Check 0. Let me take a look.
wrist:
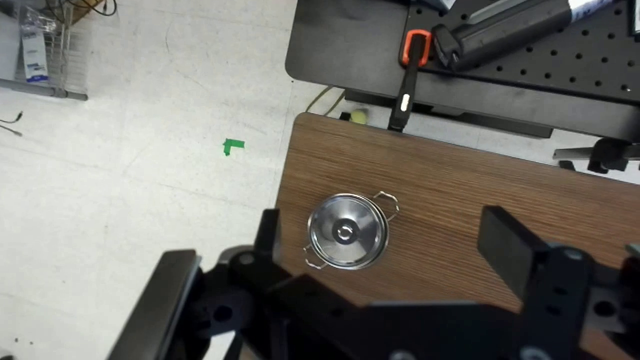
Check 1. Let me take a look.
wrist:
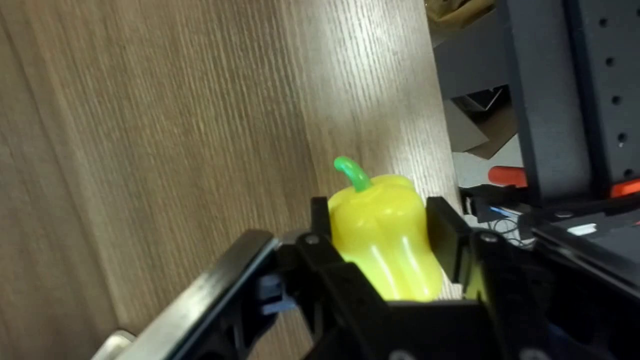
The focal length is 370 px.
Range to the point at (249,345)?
~10.7 cm.
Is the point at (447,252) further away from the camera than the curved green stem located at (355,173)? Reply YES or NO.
NO.
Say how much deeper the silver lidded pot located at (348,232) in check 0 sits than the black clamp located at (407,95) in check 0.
~6.6 cm.
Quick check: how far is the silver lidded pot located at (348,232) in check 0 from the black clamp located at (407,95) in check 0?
~19.0 cm.
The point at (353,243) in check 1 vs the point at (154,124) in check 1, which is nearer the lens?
The point at (353,243) in check 1.
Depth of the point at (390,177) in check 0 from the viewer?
~51.1 cm.
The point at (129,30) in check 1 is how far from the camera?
~26.0 cm.
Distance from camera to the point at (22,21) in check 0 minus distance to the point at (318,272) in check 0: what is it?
~78.2 cm.
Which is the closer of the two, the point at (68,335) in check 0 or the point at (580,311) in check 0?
The point at (580,311) in check 0.
